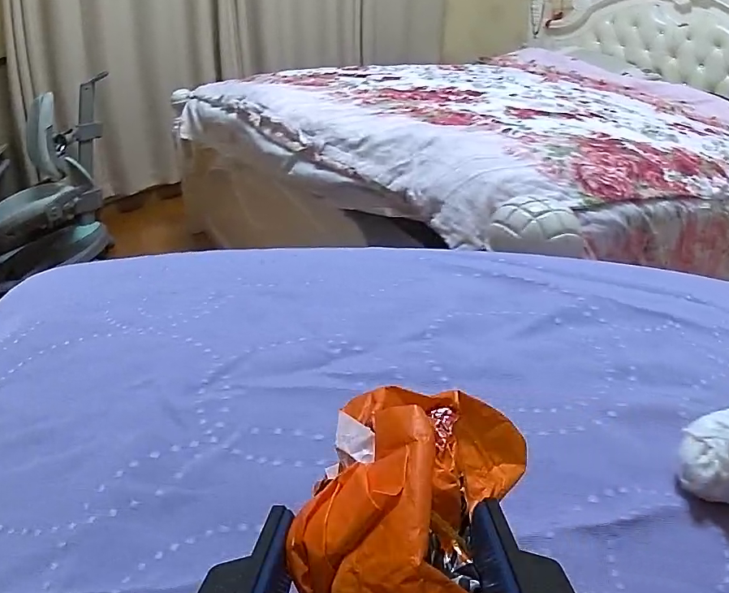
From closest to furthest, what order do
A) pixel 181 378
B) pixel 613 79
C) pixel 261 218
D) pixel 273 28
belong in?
1. pixel 181 378
2. pixel 261 218
3. pixel 613 79
4. pixel 273 28

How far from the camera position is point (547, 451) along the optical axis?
0.19 metres

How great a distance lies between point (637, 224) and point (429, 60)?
2.82m

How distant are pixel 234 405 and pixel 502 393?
0.415ft

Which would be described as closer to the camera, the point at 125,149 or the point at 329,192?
the point at 329,192

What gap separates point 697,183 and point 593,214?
32.3 centimetres

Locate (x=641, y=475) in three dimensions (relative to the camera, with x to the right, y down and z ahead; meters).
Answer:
(0.118, 0.071, 0.177)

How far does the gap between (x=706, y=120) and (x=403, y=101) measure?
1135 millimetres

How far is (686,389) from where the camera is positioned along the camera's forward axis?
0.22m

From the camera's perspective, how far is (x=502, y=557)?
0.08 meters

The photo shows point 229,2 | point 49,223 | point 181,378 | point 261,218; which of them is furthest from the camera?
point 229,2

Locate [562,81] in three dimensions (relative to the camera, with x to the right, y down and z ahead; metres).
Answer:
(0.779, -0.915, 1.799)

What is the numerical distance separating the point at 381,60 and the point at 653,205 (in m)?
2.60

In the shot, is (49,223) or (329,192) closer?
(329,192)

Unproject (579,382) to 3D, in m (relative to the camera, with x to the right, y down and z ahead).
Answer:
(0.108, 0.040, 0.231)

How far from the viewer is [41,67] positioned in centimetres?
188.8

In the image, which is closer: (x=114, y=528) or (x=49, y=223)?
(x=114, y=528)

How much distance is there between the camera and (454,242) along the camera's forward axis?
48.1cm

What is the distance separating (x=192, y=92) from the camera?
5.700 ft

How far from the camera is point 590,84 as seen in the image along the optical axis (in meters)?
1.77

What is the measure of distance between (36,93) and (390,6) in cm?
198.5

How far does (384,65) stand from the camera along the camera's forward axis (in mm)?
2823

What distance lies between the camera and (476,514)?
10.0 centimetres
